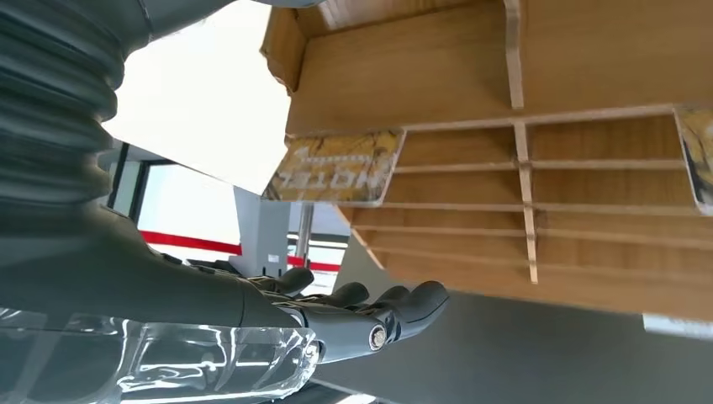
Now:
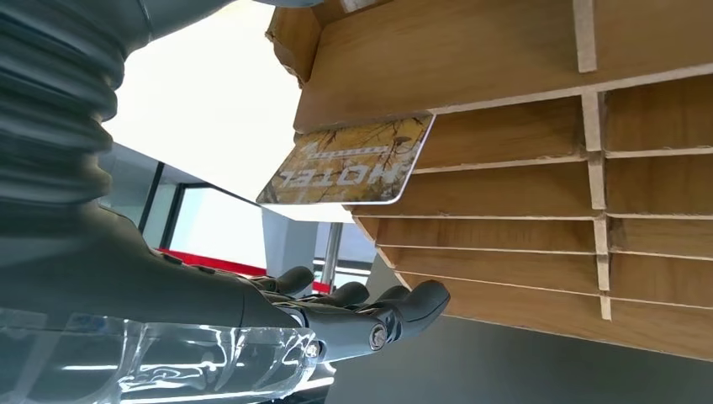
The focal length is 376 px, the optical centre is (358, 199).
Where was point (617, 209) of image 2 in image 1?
[540, 201]
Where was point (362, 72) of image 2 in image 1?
[345, 88]
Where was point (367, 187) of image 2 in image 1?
[356, 190]
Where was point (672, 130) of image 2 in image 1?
[575, 148]
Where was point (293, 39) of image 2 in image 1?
[282, 54]
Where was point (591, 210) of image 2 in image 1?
[522, 202]
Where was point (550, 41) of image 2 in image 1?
[493, 79]
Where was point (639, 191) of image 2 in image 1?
[555, 188]
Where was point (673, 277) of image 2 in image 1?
[580, 249]
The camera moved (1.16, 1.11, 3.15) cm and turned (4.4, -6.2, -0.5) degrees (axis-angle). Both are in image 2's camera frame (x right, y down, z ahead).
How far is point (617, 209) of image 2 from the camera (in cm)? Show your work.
Match in image 1: (540, 201)
Lens distortion: small
Without the rotation = (540, 201) rotated by (-4.4, 6.2, 0.5) degrees = (594, 233)
Disparity in y = 233 - 209 = 24 px
Pixels from centre = 233 - 199 = 34 px
Depth = (focal length × move down - pixels from centre × move ahead) / disparity = (376 × 1.11 - 34 × 3.15) / 24 = (417.36 - 107.1) / 24 = 310.26 / 24 = 12.9 cm
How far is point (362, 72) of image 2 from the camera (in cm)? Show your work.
Match in image 1: (345, 88)
Lens distortion: small
Without the rotation = (345, 88) rotated by (-4.4, 6.2, 0.5) degrees = (386, 119)
Disparity in y = 119 - 72 = 47 px
Pixels from centre = 119 - 199 = -80 px
Depth = (focal length × move down - pixels from centre × move ahead) / disparity = (376 × 1.11 - (-80) × 3.15) / 47 = (417.36 - (-252)) / 47 = 669.36 / 47 = 14.2 cm
